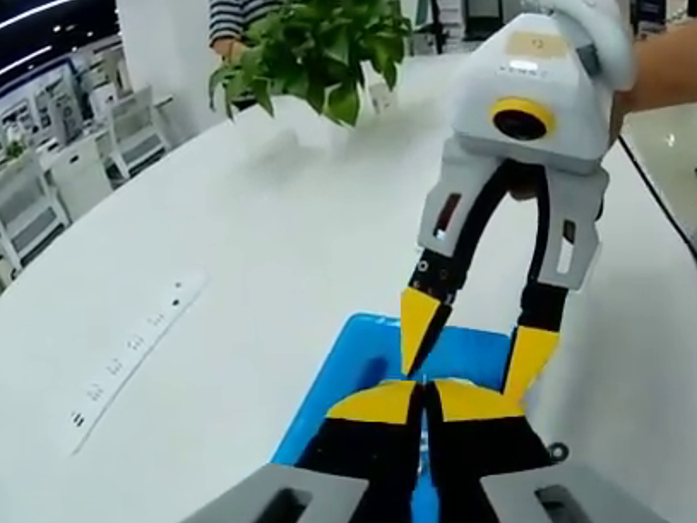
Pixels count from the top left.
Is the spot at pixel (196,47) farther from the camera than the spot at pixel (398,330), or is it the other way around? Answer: the spot at pixel (196,47)
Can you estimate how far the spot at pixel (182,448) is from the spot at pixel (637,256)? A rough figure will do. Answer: about 0.49 m
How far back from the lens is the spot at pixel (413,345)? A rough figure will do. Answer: about 0.19 m
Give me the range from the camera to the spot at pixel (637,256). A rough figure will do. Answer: about 0.31 m
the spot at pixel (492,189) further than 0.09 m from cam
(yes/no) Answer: yes
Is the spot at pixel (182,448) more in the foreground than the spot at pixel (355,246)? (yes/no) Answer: yes
